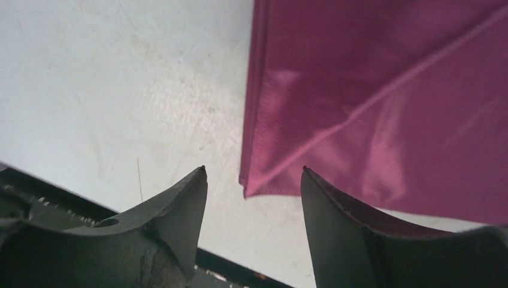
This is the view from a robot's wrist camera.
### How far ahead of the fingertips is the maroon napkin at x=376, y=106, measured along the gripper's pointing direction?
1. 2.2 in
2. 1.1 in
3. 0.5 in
1

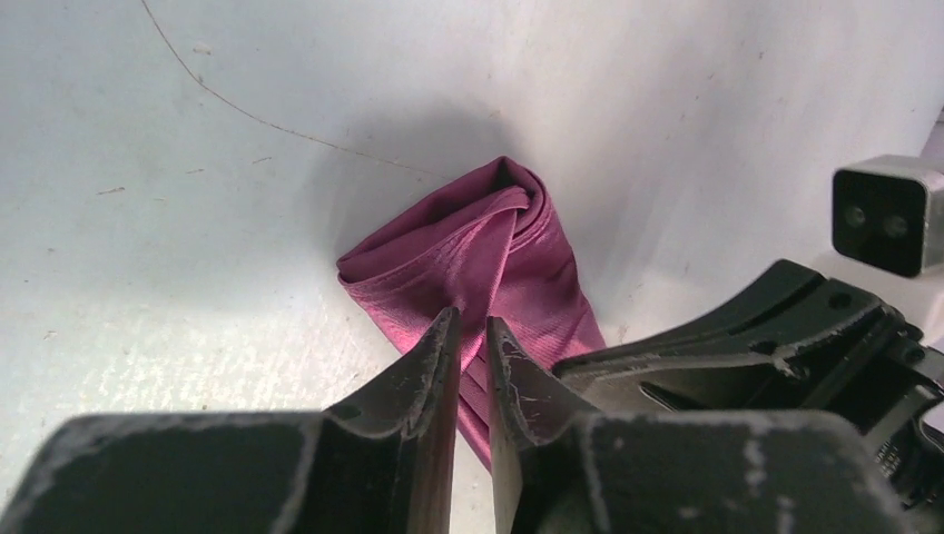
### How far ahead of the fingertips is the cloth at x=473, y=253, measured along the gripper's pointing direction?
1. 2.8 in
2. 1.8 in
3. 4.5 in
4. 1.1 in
4

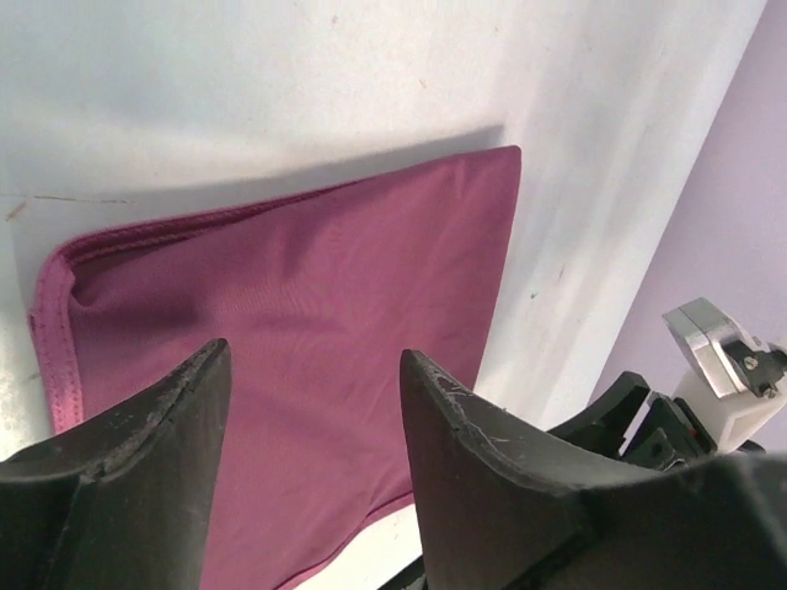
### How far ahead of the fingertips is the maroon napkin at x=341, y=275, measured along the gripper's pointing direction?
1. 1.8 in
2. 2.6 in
2

